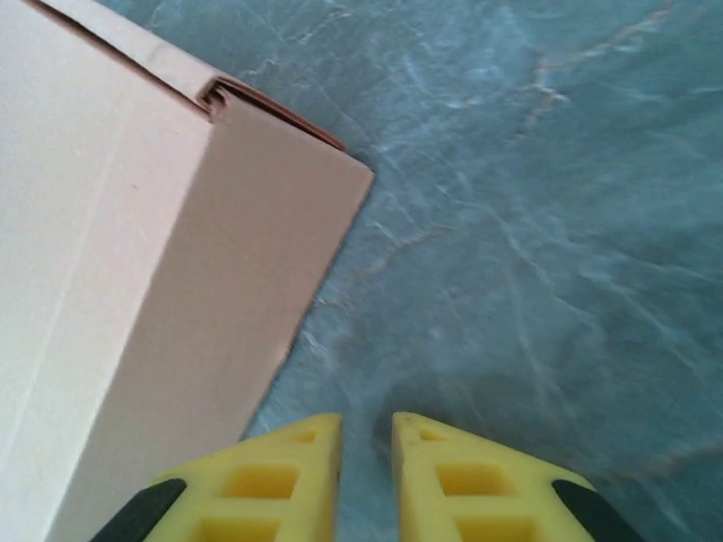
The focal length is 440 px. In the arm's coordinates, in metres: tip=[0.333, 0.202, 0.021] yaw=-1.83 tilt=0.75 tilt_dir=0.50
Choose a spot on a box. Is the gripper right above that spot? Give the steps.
Box: pixel (148, 250)
Spot straight below the gripper: (383, 425)
Offset right in the picture ≈ -0.022 m
Offset up in the picture ≈ 0.038 m
Picture right, in the arm's axes = (cos(yaw), sin(yaw)) = (cos(-1.83), sin(-1.83)) = (-0.256, -0.967)
Picture up, in the arm's axes = (-sin(yaw), cos(yaw)) = (0.967, -0.256)
Move = offset right × picture right + offset up × picture up = -0.022 × (-0.256, -0.967) + 0.038 × (0.967, -0.256) = (0.042, 0.012) m
New position = tip + move = (0.333, 0.202) + (0.042, 0.012) = (0.375, 0.214) m
Length of the move = √(0.042² + 0.012²) = 0.044 m
Lined up (within 0.02 m)? 0.044 ≥ 0.02, so no
